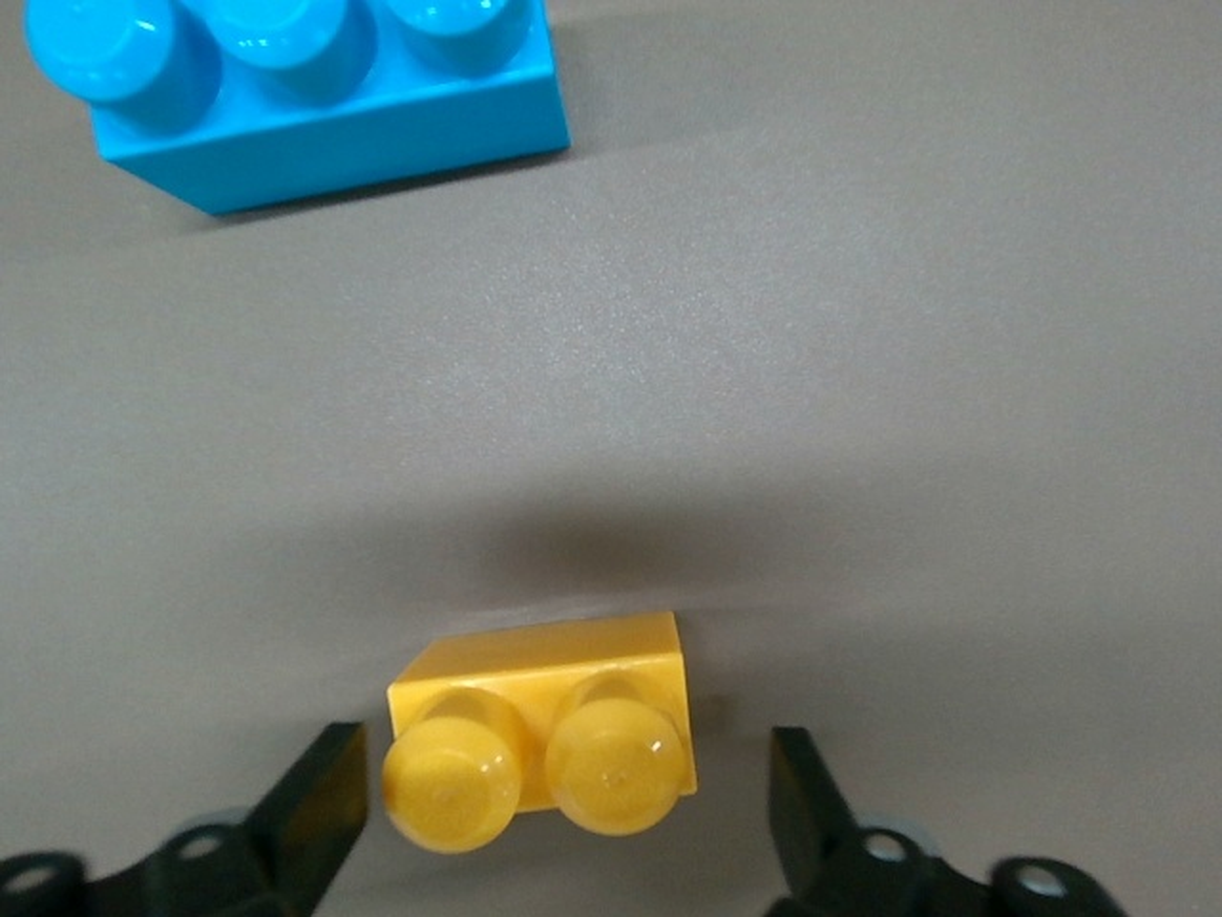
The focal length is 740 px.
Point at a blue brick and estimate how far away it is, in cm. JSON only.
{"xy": [239, 104], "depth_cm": 14.5}
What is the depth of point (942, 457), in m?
0.187
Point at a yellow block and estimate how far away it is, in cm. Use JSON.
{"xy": [562, 715], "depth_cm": 14.9}
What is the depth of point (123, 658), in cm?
19.1
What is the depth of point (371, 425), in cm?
18.8
